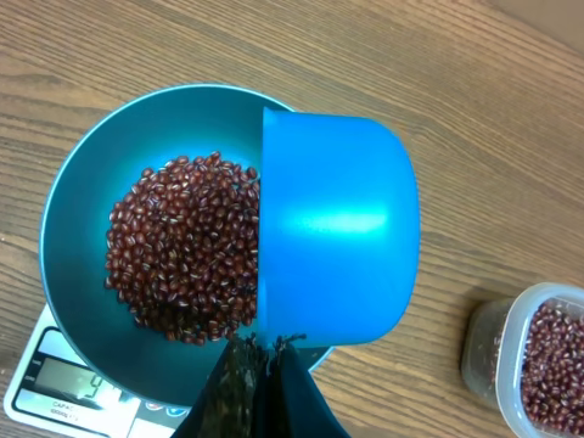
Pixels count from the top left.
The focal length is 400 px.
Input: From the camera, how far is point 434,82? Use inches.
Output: Along the camera's viewing axis, point 434,82 is 15.1 inches out.
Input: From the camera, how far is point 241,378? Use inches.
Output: Along the camera's viewing axis, point 241,378 is 2.8 inches out.
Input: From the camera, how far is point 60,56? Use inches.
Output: Along the camera's viewing axis, point 60,56 is 11.2 inches out.
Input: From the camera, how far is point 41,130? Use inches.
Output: Along the camera's viewing axis, point 41,130 is 10.8 inches out.
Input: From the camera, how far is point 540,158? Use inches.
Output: Along the camera's viewing axis, point 540,158 is 16.1 inches out.
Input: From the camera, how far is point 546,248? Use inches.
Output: Along the camera's viewing axis, point 546,248 is 15.5 inches out.
